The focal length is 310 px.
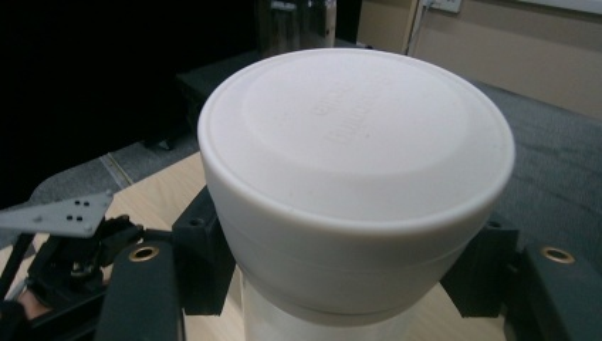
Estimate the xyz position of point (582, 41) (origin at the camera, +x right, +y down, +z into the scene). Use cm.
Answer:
(107.1, -48.6, 116.6)

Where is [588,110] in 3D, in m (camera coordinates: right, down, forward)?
(1.162, -0.242, 1.238)

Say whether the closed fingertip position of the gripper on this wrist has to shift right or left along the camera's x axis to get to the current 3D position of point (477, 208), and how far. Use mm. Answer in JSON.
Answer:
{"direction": "right", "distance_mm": 19}

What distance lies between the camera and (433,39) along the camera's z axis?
157.8cm

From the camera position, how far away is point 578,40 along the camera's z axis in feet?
3.851

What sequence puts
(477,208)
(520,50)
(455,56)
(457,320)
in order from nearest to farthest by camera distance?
(477,208) < (457,320) < (520,50) < (455,56)

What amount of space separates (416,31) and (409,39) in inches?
1.94

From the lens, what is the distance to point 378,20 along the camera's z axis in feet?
5.771

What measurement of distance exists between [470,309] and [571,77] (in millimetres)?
1615

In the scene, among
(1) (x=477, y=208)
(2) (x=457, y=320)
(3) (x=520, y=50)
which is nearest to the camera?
(1) (x=477, y=208)

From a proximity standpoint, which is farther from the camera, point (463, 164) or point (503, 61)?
point (503, 61)

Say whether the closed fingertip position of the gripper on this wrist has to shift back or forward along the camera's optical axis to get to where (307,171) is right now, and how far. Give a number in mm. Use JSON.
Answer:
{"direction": "back", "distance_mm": 60}

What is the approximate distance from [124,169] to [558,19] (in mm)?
1933

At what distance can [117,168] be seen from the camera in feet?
4.735

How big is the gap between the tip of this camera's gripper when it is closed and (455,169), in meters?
0.063

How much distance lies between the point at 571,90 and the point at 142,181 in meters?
1.593

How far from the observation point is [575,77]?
122.3cm

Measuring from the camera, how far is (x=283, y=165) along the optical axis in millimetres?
53

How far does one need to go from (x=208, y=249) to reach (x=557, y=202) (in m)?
1.695

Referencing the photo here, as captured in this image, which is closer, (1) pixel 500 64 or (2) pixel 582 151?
(1) pixel 500 64

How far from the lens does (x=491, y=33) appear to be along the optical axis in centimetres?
137.7

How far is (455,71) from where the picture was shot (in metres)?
1.571

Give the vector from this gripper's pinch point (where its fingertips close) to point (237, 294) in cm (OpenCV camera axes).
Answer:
(-8.1, 13.8, 24.5)

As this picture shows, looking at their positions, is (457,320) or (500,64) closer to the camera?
(457,320)

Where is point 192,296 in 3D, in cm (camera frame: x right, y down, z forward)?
(-2.6, 3.1, 7.5)

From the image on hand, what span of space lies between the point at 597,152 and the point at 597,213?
474 millimetres

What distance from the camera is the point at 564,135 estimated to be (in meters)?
1.662
